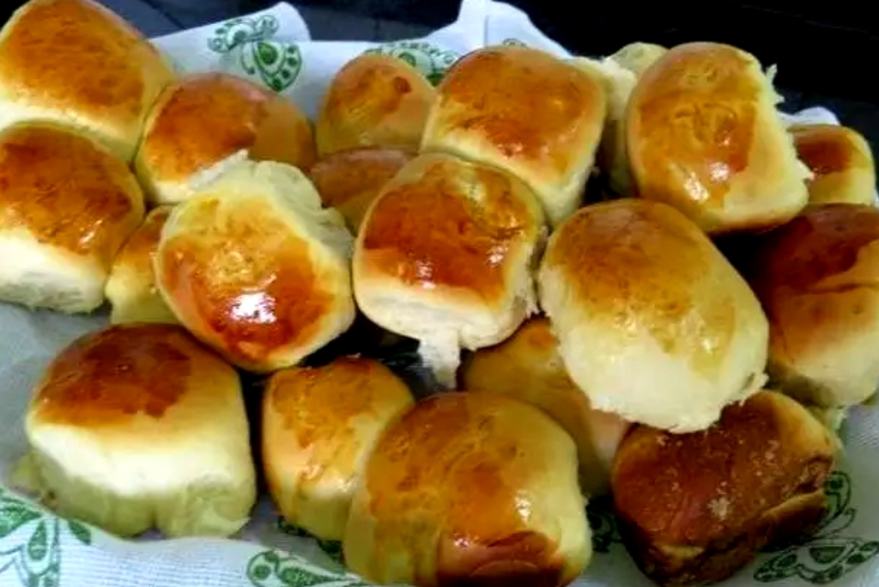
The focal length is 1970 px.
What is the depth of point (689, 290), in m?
0.580
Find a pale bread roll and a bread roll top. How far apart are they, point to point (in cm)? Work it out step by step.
Pale bread roll: pixel (142, 435), depth ~ 58.6 cm
Bread roll top: pixel (712, 140), depth ~ 60.9 cm
Gap in the image plane ~ 19.5 cm
Depth gap = 60.9 - 58.6 = 2.3 cm
Total distance = sqrt(gap in the image plane**2 + depth gap**2) = sqrt(19.5**2 + 2.3**2) = 19.6 cm
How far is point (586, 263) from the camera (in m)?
0.587
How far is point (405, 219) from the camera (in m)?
0.599
